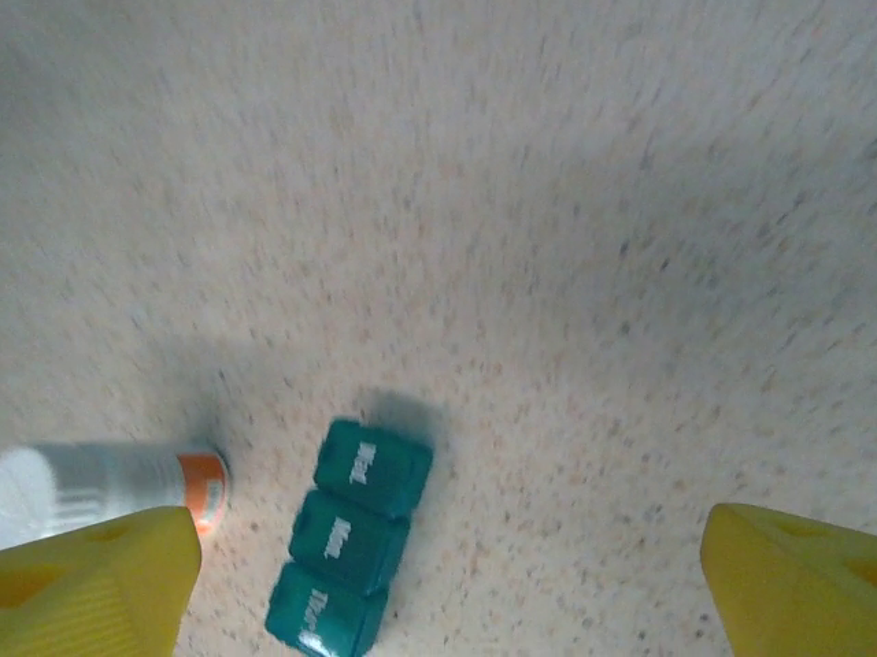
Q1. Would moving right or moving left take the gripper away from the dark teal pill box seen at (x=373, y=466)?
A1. right

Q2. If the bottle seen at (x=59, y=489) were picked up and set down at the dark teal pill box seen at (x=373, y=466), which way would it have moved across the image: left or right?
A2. right

